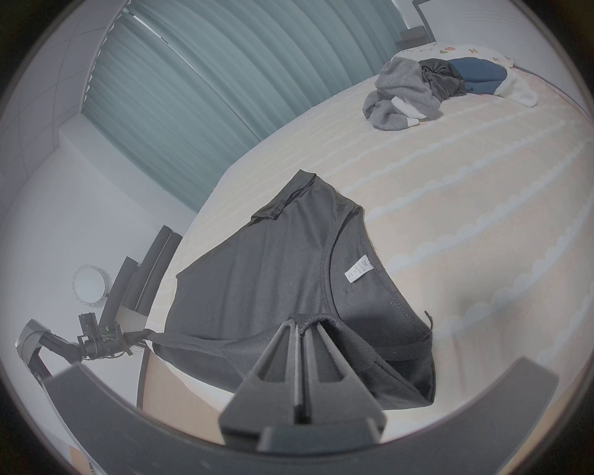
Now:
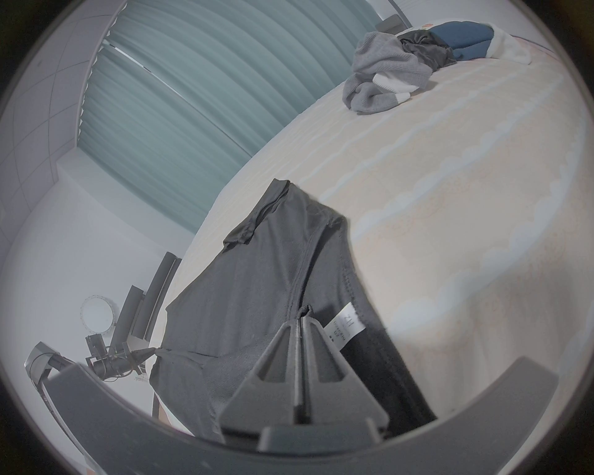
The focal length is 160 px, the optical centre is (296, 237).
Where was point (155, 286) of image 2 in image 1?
[150, 258]
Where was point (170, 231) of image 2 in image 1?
[168, 205]
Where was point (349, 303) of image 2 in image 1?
[363, 256]
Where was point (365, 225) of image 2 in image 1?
[374, 214]
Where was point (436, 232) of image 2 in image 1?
[415, 222]
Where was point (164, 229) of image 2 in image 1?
[163, 203]
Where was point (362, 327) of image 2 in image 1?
[371, 268]
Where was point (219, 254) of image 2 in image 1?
[245, 227]
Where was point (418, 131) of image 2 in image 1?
[417, 155]
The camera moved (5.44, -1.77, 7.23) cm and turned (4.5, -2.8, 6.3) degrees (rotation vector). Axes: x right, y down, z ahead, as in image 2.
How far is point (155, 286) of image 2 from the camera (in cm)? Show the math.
In image 1: (150, 258)
Lens distortion: too large to triangulate
Depth: about 158.0 cm
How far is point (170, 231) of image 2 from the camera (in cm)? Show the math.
In image 1: (168, 205)
Lens distortion: too large to triangulate
Depth: about 204.7 cm
